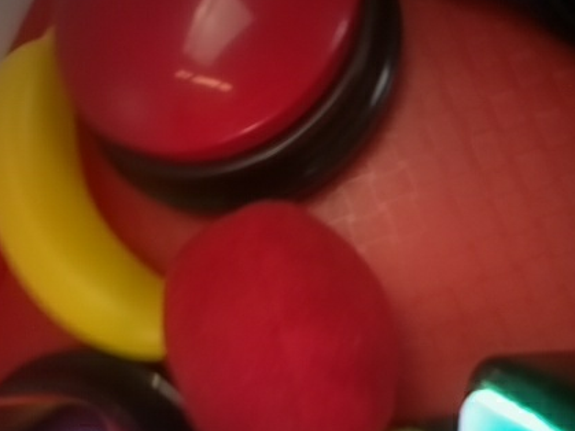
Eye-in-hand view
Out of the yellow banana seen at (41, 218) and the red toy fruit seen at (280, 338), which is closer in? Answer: red toy fruit
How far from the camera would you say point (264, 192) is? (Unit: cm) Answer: 10.8
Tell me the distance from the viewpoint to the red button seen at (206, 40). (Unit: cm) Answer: 9.5
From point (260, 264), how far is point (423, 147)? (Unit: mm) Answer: 60
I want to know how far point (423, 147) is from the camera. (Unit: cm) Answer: 11.6
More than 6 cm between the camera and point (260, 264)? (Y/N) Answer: Y
